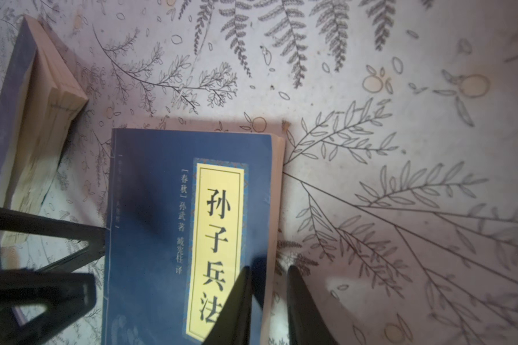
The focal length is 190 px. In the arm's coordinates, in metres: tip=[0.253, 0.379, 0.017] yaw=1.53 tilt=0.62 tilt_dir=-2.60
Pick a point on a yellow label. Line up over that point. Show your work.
Yellow label: pixel (220, 181)
Spot straight below the gripper: (271, 278)
Error right in the picture ≈ -0.030 m
Error up in the picture ≈ 0.045 m
Picture right, in the arm's axes = (cos(yaw), sin(yaw)) = (cos(1.53), sin(1.53)) = (0.041, 0.999)
Picture up, in the arm's axes = (-sin(yaw), cos(yaw)) = (-0.999, 0.041)
Move = error right × picture right + error up × picture up = -0.030 × (0.041, 0.999) + 0.045 × (-0.999, 0.041) = (-0.046, -0.028) m
New position = tip + move = (0.253, 0.379) + (-0.046, -0.028) = (0.207, 0.351) m
Length of the move = √((-0.046)² + (-0.028)²) = 0.054 m
Already lined up (within 0.02 m)? 0.054 ≥ 0.02, so no
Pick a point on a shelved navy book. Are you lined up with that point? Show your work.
Shelved navy book: pixel (195, 186)
Spot straight below the gripper: (271, 278)
Error right in the picture ≈ -0.048 m
Error up in the picture ≈ 0.042 m
Picture right, in the arm's axes = (cos(yaw), sin(yaw)) = (cos(1.53), sin(1.53)) = (0.041, 0.999)
Picture up, in the arm's axes = (-sin(yaw), cos(yaw)) = (-0.999, 0.041)
Move = error right × picture right + error up × picture up = -0.048 × (0.041, 0.999) + 0.042 × (-0.999, 0.041) = (-0.044, -0.046) m
New position = tip + move = (0.253, 0.379) + (-0.044, -0.046) = (0.209, 0.333) m
Length of the move = √((-0.044)² + (-0.046)²) = 0.064 m
Lined up (within 0.02 m)? 0.064 ≥ 0.02, so no
